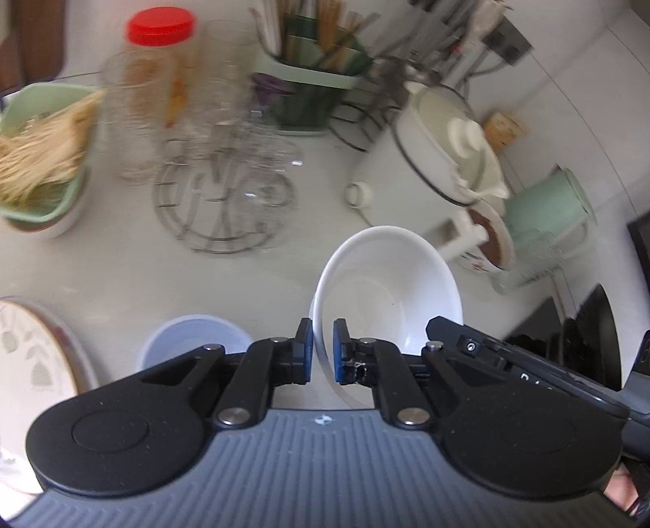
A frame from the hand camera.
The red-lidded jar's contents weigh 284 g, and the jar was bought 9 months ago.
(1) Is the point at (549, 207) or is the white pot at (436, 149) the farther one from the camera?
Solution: The point at (549, 207) is further.
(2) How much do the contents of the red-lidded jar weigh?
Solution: 284 g
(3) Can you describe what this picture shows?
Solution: A black two-fingered gripper is holding a white bowl over a pale kitchen counter crowded with glassware, dishes, containers and utensils.
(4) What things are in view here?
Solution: Gripper, bowls, plate, glasses, red-lidded jar, wire rack, green containers, utensils, white pot
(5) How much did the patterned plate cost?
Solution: Can't tell from the photo.
